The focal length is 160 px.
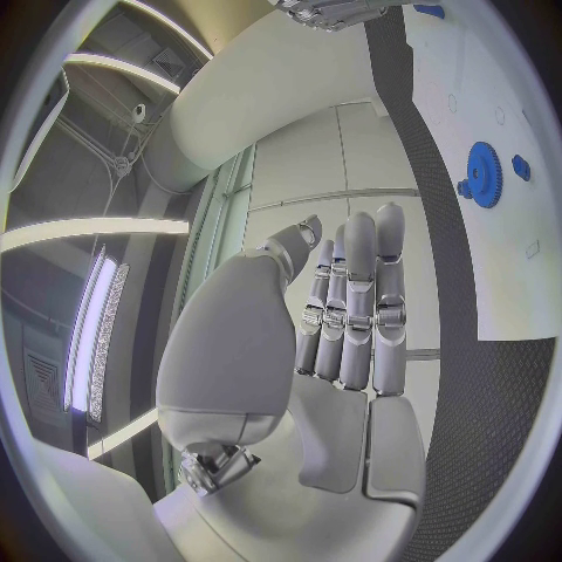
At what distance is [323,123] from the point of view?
3.573 feet

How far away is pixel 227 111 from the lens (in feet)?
2.686

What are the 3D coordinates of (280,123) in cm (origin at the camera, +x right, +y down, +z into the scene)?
(-2.2, -91.2, 91.5)

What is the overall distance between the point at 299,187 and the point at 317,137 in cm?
42.9

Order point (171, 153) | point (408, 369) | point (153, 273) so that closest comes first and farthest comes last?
point (408, 369)
point (171, 153)
point (153, 273)

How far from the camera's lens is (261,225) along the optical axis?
121.3 centimetres

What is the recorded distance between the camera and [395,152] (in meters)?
0.822

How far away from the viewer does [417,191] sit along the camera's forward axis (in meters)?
0.742

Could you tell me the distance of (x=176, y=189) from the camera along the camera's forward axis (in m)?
1.433

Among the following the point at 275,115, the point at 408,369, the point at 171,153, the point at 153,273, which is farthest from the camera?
the point at 153,273

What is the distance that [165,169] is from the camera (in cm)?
118.5

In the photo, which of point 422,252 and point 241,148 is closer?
point 422,252

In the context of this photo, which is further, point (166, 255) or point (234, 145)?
point (166, 255)

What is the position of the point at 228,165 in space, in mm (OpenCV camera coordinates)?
(-689, -1199, 1739)

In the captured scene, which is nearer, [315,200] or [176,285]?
[315,200]

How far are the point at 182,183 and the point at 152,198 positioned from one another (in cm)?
36.0

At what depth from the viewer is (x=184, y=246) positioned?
55.67 inches

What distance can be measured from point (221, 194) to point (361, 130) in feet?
5.222

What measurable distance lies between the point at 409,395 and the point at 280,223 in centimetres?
123.2

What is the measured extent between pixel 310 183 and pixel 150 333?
1.904 m

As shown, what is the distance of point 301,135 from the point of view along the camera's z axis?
46.17 inches

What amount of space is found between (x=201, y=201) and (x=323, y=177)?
123.3cm

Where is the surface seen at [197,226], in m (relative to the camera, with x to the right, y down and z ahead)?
(-0.899, -0.481, 1.482)
